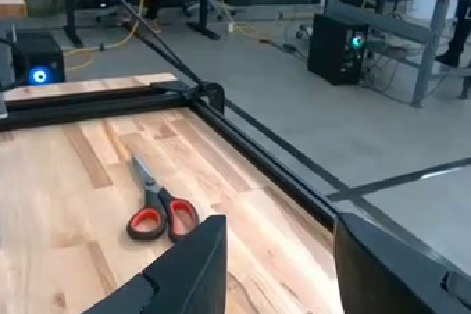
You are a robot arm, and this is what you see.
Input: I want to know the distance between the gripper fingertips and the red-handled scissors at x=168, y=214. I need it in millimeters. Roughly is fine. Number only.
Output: 394
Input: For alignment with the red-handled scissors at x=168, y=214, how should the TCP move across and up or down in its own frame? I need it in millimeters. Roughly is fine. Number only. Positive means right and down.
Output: -96, 167
